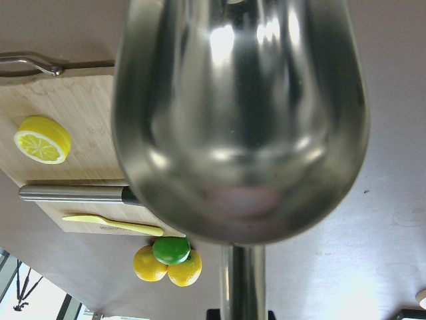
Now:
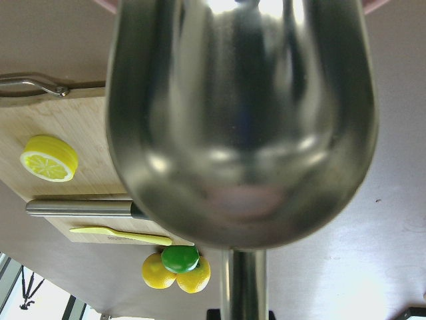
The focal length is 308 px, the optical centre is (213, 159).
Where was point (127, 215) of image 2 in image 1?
[118, 201]
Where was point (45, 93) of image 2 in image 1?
[40, 72]
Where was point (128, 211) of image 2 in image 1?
[119, 197]
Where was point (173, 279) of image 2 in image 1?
[164, 271]
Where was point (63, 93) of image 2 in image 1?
[57, 72]
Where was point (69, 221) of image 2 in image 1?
[62, 208]
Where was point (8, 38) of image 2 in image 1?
[5, 16]
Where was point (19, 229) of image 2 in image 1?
[13, 217]
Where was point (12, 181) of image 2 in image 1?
[6, 165]
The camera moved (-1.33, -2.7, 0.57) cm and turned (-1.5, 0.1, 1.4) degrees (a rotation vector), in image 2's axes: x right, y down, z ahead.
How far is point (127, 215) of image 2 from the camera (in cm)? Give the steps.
Match in image 1: (118, 201)
Lens distortion: small
Corrected for the turn = (118, 201) rotated by (1.5, -0.1, -1.4) degrees = (119, 195)
Disparity in y = 195 - 215 = -20 px
Pixels from centre = 195 - 159 = 36 px
Depth = (focal length * move down - pixels from centre * move ahead) / disparity = (308 * (-2.7) - 36 * 0.57) / (-20) = (-831.6 - 20.52) / (-20) = -852.12 / (-20) = 42.6 cm
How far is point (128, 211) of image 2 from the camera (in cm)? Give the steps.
Match in image 1: (119, 197)
Lens distortion: small
Corrected for the turn = (119, 197) rotated by (1.5, -0.1, -1.4) degrees = (120, 191)
Disparity in y = 191 - 211 = -20 px
Pixels from centre = 191 - 159 = 32 px
Depth = (focal length * move down - pixels from centre * move ahead) / disparity = (308 * (-2.7) - 32 * 0.57) / (-20) = (-831.6 - 18.24) / (-20) = -849.84 / (-20) = 42.5 cm
